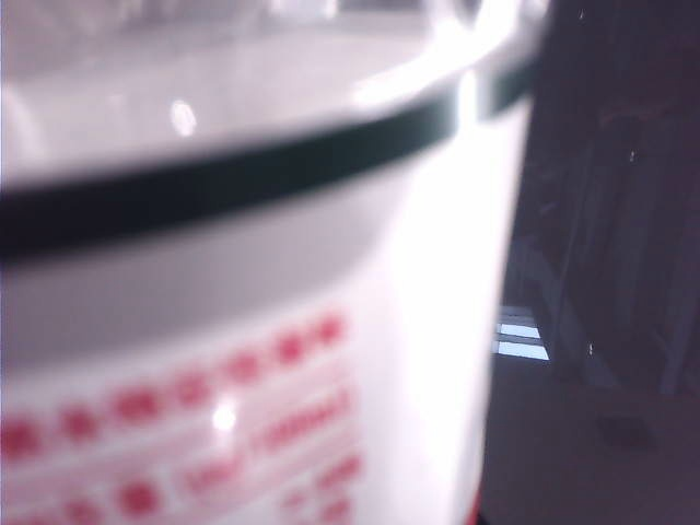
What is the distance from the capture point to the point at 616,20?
1.350ft
